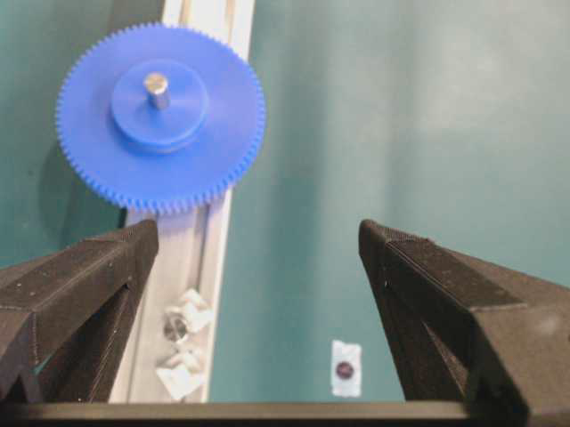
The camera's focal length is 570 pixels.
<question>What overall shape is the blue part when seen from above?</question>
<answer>Round, like a disc</answer>
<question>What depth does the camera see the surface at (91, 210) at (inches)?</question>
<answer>15.0 inches</answer>
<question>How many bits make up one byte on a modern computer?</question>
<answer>Eight bits</answer>
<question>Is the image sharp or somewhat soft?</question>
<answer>Somewhat soft</answer>
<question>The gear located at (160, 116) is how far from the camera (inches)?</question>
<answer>12.8 inches</answer>
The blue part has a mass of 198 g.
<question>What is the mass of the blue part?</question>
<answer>198 g</answer>
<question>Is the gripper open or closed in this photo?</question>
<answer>The gripper is open.</answer>
